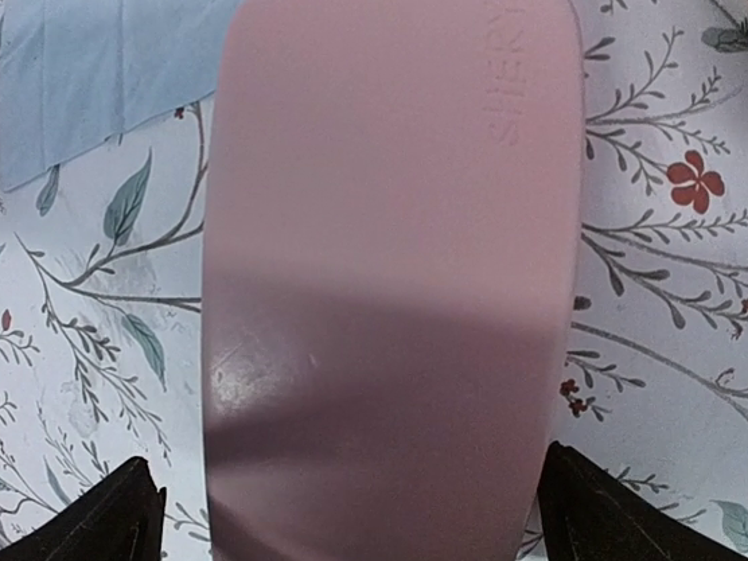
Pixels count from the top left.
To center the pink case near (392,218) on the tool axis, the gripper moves 6 millimeters right and 60 millimeters up.
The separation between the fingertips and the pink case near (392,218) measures 61 millimeters.
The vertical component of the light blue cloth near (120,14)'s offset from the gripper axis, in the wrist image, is 105 millimeters up.
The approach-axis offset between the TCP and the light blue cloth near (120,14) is 94 millimeters.
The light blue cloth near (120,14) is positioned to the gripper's left.
